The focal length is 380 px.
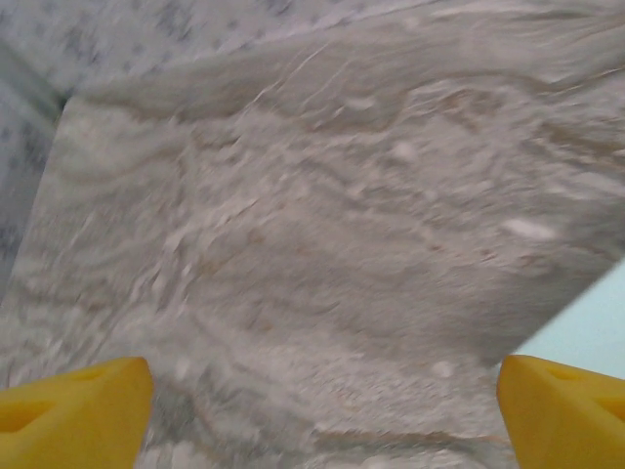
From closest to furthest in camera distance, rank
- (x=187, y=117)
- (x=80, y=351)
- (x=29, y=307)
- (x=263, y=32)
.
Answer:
(x=80, y=351), (x=29, y=307), (x=187, y=117), (x=263, y=32)

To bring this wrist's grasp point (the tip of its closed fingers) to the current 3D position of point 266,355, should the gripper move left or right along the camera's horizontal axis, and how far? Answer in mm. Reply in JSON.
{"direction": "left", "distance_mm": 37}

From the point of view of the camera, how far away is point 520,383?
0.274ft

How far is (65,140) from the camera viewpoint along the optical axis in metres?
0.418

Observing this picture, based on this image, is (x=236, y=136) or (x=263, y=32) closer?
(x=236, y=136)

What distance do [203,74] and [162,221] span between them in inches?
7.15

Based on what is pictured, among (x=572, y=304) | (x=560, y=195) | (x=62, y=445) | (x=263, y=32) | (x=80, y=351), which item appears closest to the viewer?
(x=62, y=445)

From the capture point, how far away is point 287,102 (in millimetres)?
370

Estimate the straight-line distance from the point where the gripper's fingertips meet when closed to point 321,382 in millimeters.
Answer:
167

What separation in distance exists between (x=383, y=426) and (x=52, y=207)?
36.4 cm

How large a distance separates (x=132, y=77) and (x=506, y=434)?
0.495 m

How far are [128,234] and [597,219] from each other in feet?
1.203

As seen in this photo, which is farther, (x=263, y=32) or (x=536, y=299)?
(x=263, y=32)

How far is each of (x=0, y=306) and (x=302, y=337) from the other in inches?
10.91

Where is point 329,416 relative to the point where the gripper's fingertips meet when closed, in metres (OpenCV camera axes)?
(0.006, 0.078, 0.145)

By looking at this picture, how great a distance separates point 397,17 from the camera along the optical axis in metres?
0.391

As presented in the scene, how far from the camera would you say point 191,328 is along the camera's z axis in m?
0.285

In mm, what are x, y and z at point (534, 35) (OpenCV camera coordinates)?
(196, -180, 341)

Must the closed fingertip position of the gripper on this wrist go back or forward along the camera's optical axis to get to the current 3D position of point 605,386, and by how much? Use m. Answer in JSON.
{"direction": "back", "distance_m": 0.021}

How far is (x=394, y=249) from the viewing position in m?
0.279

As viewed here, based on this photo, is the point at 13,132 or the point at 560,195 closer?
the point at 560,195

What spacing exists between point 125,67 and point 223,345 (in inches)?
14.44

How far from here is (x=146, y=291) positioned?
308 mm

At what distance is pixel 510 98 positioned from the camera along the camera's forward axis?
317mm

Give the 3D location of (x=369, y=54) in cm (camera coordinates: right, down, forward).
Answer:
(5.2, -17.8, 37.6)

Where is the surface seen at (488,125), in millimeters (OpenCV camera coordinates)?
(139, -89, 309)

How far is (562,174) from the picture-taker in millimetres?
277
